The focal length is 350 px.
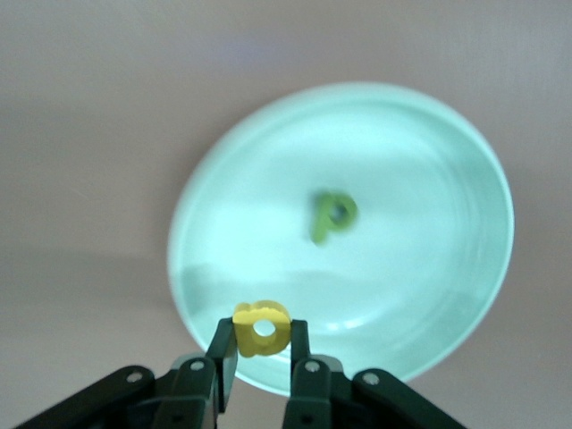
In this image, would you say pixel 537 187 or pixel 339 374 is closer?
pixel 339 374

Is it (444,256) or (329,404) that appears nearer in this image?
(329,404)

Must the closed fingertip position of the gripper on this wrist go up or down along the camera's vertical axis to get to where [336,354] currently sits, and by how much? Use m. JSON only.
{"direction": "down", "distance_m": 0.038}

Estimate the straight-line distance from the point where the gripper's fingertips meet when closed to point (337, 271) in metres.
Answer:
0.076

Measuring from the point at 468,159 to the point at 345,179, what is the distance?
0.225ft

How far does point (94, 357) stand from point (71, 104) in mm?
167

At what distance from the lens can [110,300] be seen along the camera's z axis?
221mm

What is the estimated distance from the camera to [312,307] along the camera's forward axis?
0.230m

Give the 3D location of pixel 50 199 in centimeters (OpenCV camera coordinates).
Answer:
(-13.5, -0.9, 19.4)

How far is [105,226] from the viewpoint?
0.666 feet

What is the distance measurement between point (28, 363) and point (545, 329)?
0.377 m

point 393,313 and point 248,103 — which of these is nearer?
point 248,103

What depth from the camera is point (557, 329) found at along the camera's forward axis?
267 mm

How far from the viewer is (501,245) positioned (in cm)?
20.9

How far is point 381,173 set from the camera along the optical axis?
0.660 feet

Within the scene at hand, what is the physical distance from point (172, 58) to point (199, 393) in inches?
6.14

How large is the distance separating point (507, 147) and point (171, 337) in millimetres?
249

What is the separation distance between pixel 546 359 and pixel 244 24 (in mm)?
331

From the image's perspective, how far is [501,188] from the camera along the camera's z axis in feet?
0.630

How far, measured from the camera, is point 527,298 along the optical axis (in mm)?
253

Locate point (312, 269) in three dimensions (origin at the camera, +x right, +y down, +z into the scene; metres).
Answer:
(0.015, 0.034, 0.220)

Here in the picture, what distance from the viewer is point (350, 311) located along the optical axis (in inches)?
9.23

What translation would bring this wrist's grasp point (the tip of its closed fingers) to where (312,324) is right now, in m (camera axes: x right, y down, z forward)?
(0.027, 0.014, 0.071)

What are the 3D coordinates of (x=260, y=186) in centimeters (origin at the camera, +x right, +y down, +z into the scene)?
(-1.5, -1.7, 19.4)

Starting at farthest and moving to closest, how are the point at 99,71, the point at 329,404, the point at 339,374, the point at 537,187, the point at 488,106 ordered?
1. the point at 537,187
2. the point at 488,106
3. the point at 99,71
4. the point at 339,374
5. the point at 329,404

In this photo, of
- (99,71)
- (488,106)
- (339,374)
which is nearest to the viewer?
(339,374)

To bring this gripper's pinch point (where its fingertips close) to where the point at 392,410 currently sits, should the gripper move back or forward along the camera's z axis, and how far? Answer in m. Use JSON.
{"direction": "back", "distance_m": 0.069}
